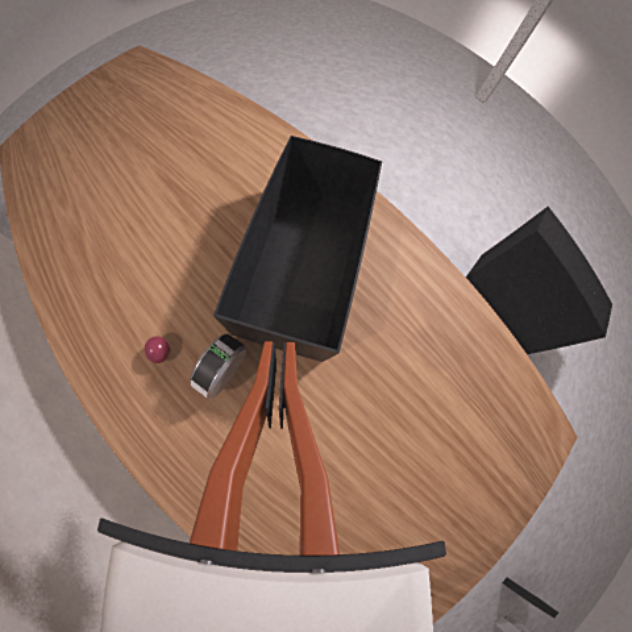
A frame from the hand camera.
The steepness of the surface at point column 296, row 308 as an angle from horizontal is 0 degrees.
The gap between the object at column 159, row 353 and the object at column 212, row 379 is 0.057 m.
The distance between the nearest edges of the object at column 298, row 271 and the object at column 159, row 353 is 0.092 m.
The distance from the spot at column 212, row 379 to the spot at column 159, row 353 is 0.107 m.
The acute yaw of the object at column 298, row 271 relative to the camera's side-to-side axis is 75 degrees.
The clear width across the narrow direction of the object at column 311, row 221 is 0.133 m.
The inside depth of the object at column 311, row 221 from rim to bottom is 0.119 m.
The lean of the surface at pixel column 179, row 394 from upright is 90 degrees.
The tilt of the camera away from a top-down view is 15 degrees.
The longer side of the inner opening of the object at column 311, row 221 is 0.277 m.
